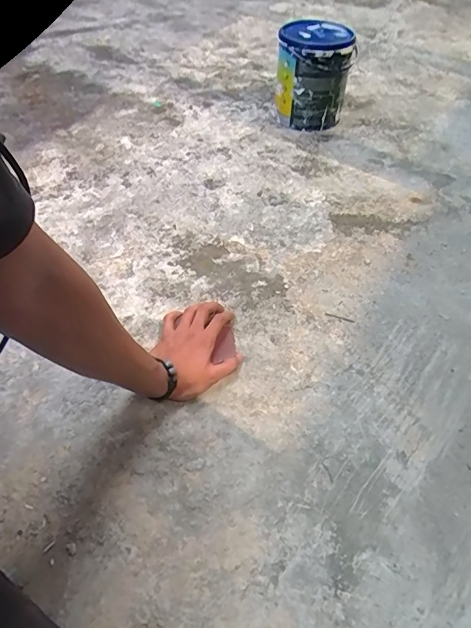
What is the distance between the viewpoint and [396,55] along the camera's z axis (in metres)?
1.389

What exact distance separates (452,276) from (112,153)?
0.771m

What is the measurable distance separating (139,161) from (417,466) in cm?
82.7

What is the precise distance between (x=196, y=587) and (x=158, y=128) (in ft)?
3.232

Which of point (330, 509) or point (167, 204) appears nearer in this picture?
point (330, 509)

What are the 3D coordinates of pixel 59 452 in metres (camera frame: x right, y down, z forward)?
(-0.224, 0.176, 0.562)

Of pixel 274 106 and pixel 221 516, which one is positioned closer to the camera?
pixel 221 516

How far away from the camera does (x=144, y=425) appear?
23.29 inches

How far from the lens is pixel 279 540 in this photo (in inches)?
19.78

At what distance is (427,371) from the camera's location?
659 mm

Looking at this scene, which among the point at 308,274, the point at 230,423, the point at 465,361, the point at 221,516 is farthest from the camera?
the point at 308,274

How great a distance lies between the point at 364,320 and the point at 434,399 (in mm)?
161

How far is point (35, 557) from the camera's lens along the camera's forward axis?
487 mm

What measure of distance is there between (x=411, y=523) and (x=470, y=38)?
5.180 feet

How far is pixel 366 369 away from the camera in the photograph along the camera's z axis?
25.89 inches

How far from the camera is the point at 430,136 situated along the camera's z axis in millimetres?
1055

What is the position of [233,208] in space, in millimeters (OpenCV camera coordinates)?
(-3, -214, 896)

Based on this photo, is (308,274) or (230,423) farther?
(308,274)

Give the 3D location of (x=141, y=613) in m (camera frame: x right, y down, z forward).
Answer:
(-0.096, 0.309, 0.454)

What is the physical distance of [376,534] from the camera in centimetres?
50.9

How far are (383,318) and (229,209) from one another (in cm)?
38.2

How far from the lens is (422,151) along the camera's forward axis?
1.042 meters

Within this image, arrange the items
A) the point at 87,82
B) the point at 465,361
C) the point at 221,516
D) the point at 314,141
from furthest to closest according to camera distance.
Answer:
the point at 87,82, the point at 314,141, the point at 465,361, the point at 221,516
